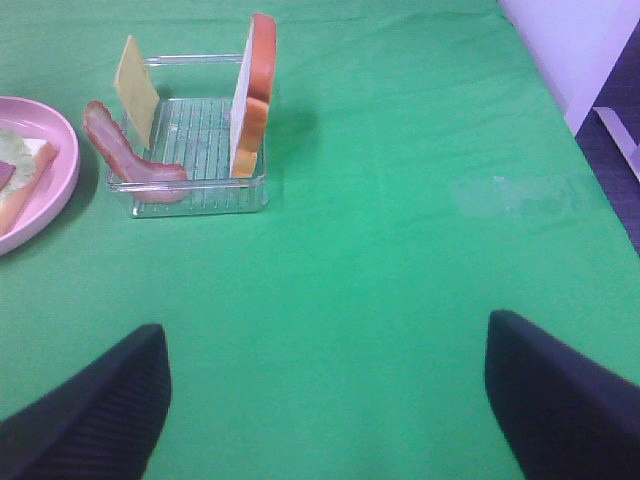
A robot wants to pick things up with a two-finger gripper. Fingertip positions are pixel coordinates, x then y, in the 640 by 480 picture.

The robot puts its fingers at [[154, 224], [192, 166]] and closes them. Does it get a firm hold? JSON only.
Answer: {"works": true}

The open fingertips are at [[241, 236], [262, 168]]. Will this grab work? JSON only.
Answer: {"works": false, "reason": "off_balance"}

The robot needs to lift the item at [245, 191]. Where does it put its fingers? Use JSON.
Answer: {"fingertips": [[143, 224], [185, 165]]}

